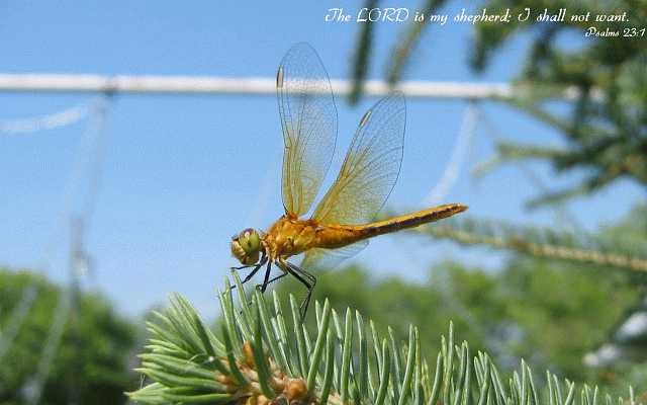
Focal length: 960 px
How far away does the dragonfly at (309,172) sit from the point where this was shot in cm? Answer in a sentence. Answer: In camera coordinates, the dragonfly at (309,172) has a depth of 14.0 centimetres.
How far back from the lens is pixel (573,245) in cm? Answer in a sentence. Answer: Pixel (573,245) lies at roughly 16.1 centimetres from the camera.
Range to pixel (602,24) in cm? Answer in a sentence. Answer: From the lens, pixel (602,24) is about 14.9 centimetres away.
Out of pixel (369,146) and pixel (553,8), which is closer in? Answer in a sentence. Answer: The nearer to the camera, of pixel (369,146) and pixel (553,8), is pixel (369,146).
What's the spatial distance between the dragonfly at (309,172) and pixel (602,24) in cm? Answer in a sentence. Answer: The 3D distance between the dragonfly at (309,172) and pixel (602,24) comes to 5.2 centimetres.
